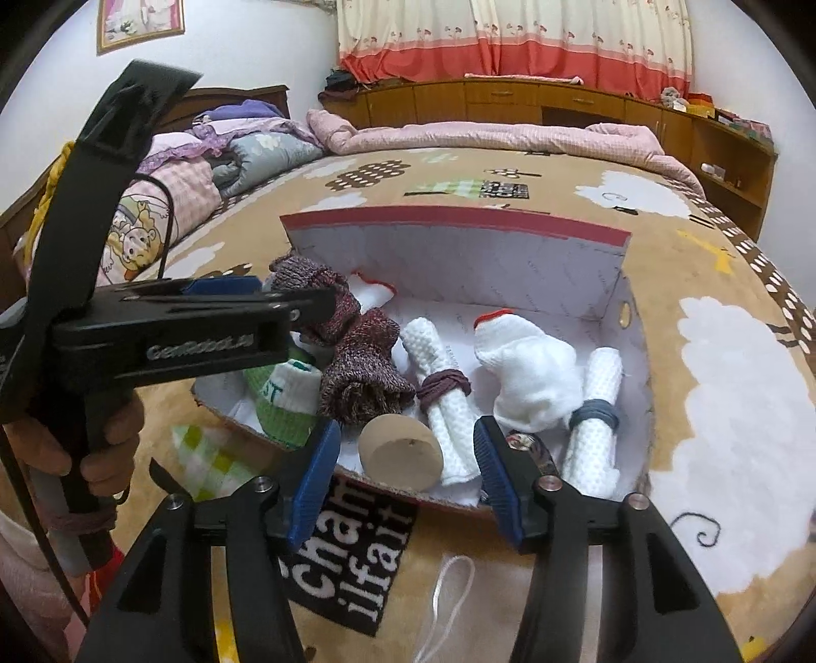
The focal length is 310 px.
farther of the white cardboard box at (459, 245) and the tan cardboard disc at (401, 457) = The white cardboard box
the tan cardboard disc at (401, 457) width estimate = 41 millimetres
